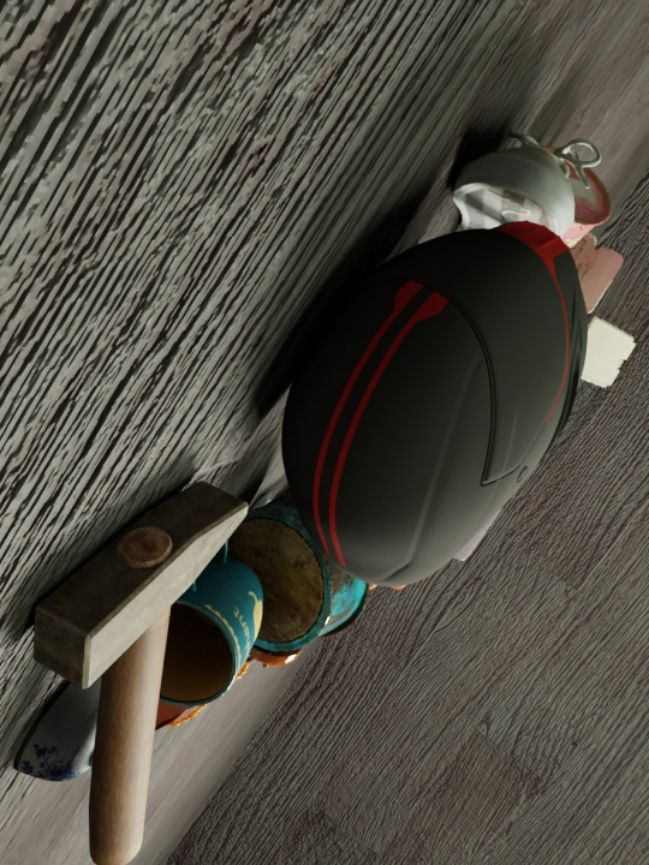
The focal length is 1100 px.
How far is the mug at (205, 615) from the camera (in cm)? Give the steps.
Opposite edges: (226, 543), (194, 708)
True size ~ 12.0 cm
Size in pixels = sqrt((226 - 194)**2 + (708 - 543)**2) = 168 px
Depth = focal length * true size / size in pixels = 1100 * 12.0 / 168 = 78.6 cm
